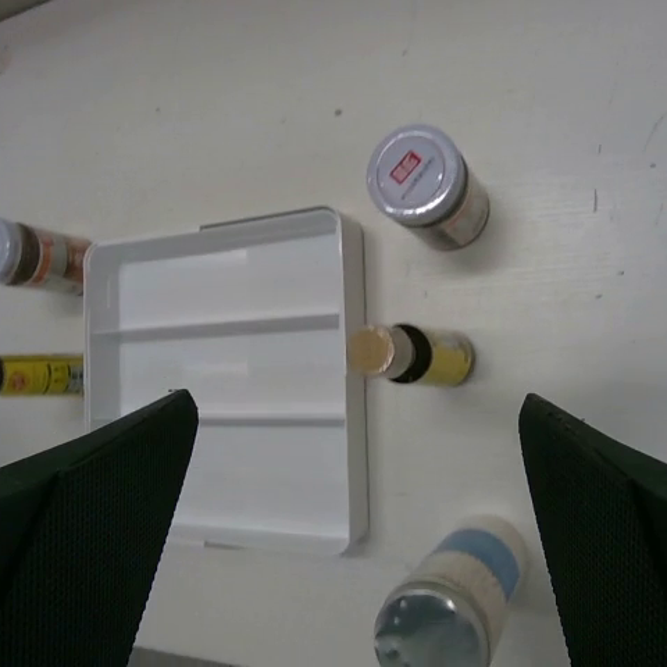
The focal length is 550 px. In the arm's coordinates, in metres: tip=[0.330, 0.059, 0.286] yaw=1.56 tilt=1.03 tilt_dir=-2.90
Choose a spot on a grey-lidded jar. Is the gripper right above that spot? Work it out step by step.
Grey-lidded jar: pixel (424, 186)
Spot straight below the gripper: (514, 395)
Error right in the picture ≈ -0.037 m
Error up in the picture ≈ 0.129 m
Picture right, in the arm's axes = (cos(yaw), sin(yaw)) = (cos(1.56), sin(1.56)) = (0.011, 1.000)
Picture up, in the arm's axes = (-sin(yaw), cos(yaw)) = (-1.000, 0.011)
Move = error right · picture right + error up · picture up = -0.037 · (0.011, 1.000) + 0.129 · (-1.000, 0.011) = (-0.129, -0.036) m
Goal = tip + move = (0.330, 0.059) + (-0.129, -0.036) = (0.201, 0.023) m
Length of the move = √((-0.129)² + (-0.036)²) = 0.134 m
Lined up (within 0.02 m)? 0.134 ≥ 0.02, so no
